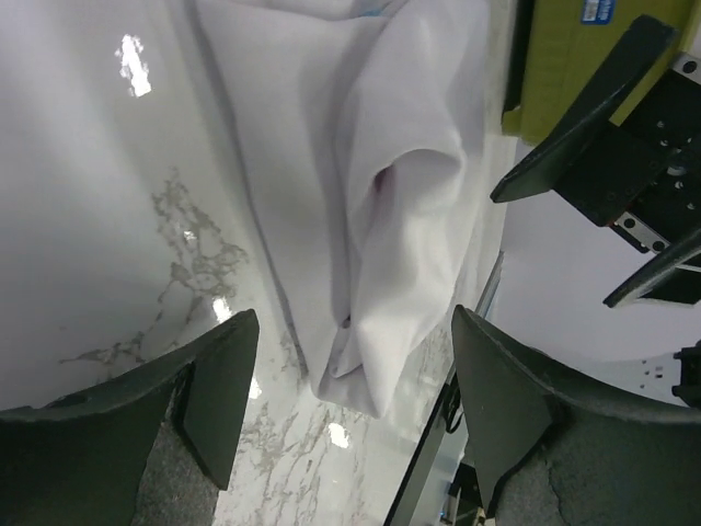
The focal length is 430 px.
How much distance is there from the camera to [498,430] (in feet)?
0.332

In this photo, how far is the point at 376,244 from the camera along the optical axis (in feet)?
0.497

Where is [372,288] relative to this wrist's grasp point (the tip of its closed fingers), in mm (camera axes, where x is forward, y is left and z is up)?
(16, -8, 9)

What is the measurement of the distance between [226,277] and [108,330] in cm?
4.4

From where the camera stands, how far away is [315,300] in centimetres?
18.6

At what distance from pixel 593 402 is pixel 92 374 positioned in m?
0.117

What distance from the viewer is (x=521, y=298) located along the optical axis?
38.98 inches

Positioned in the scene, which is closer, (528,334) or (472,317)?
(472,317)

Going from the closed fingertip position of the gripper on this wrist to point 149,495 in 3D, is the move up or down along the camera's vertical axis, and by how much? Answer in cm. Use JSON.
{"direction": "down", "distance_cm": 2.2}

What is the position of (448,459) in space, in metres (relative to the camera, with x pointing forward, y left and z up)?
(0.869, -0.186, -0.396)

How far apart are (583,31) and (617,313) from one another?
64.9 centimetres

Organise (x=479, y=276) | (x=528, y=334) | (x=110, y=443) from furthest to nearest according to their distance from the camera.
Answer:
(x=528, y=334) → (x=479, y=276) → (x=110, y=443)

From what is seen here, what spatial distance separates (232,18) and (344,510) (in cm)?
34.7

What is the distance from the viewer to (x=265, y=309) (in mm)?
177

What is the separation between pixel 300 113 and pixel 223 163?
0.096ft

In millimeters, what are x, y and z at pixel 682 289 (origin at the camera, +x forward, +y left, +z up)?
(222, -171, -13)

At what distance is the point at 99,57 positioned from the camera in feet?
0.313

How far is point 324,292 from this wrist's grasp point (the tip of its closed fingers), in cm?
3.7

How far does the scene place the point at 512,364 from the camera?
0.097 meters

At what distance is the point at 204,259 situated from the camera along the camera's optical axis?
0.139 m

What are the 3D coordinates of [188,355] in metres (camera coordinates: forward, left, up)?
(0.101, 0.040, -0.021)

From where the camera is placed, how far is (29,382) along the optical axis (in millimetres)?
98

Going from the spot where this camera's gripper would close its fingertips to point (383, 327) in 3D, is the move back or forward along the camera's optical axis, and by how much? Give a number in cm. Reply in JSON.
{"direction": "forward", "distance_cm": 3.9}

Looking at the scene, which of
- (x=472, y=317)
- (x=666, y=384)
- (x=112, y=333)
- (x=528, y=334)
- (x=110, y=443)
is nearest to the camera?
(x=110, y=443)

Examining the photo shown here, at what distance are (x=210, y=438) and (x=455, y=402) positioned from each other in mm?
640

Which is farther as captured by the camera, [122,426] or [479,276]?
[479,276]

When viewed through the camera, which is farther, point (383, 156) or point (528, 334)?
point (528, 334)
